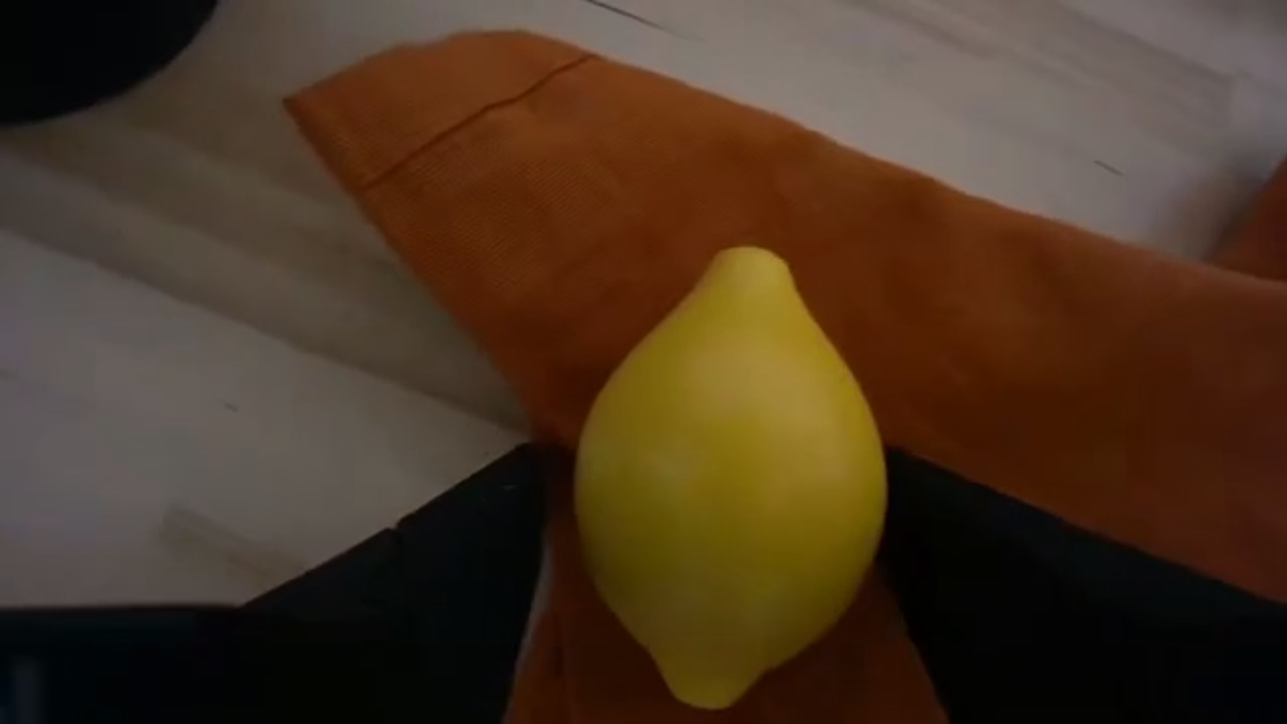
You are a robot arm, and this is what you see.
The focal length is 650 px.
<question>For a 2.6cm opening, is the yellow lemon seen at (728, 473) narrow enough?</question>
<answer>nope</answer>
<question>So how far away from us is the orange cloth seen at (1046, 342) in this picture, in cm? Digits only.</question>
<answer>9.9</answer>
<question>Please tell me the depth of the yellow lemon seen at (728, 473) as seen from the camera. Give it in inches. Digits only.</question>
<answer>3.1</answer>
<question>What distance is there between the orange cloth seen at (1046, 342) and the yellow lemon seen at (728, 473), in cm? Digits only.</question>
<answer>5.8</answer>
